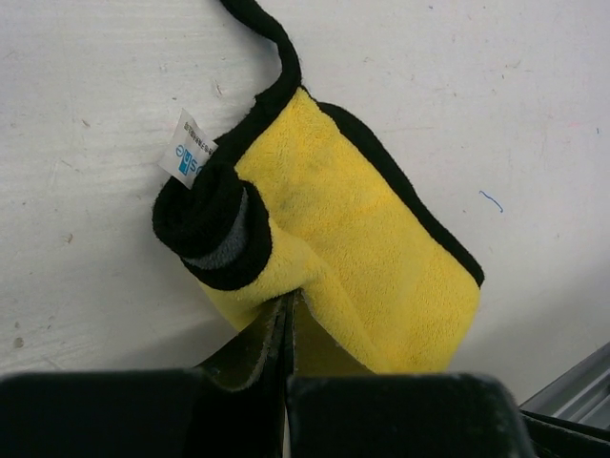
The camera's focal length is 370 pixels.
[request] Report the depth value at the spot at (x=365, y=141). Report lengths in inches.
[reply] approximately 6.7 inches
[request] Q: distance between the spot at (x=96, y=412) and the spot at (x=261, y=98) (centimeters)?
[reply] approximately 13.5 centimeters
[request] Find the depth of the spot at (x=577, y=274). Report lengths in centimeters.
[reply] approximately 26.7 centimeters
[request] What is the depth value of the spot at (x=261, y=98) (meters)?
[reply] approximately 0.147 meters
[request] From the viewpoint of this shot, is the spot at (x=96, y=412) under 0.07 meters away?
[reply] yes
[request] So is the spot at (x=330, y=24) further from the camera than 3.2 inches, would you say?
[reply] yes
